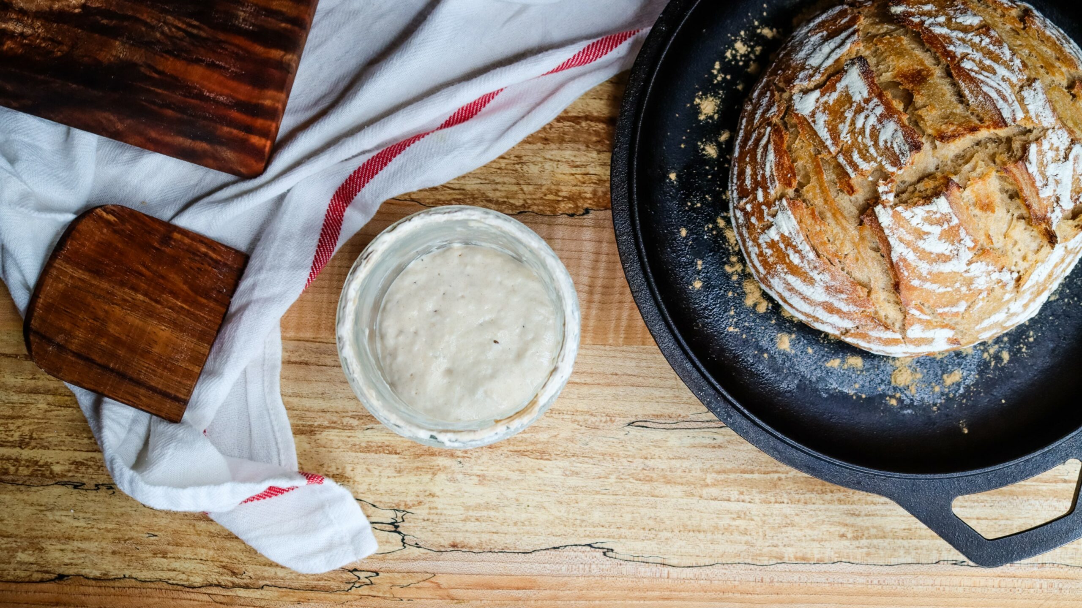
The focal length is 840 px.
Prompt: Depth reading at the glass jar at (389, 268)?
(A) 63.9 centimetres
(B) 113.0 centimetres
(C) 36.2 centimetres
Response: (C)

Prompt: Tell me how far it is between the bubbly starter in jar at (468, 333) and the glass jar at (389, 268).
(A) 9.5 centimetres
(B) 4.7 centimetres
Response: (B)

Prompt: Checking: how far is pixel (453, 237) from the small wooden board at (131, 308)?
(A) 10.0 centimetres
(B) 20.1 centimetres
(C) 14.2 centimetres
(D) 7.0 centimetres
Response: (C)

Prompt: How much distance lies between pixel (313, 88) and pixel (61, 222), point to point?
(A) 6.6 centimetres
(B) 3.5 centimetres
(C) 12.4 centimetres
Response: (C)

Prompt: Looking at this photo, what's the depth of the bubbly starter in jar at (468, 333)?
(A) 34.7 centimetres
(B) 16.8 centimetres
(C) 24.1 centimetres
Response: (A)

Prompt: I need to know which of pixel (453, 237) and pixel (916, 213) is farther from the camera.
(A) pixel (916, 213)
(B) pixel (453, 237)
Response: (B)

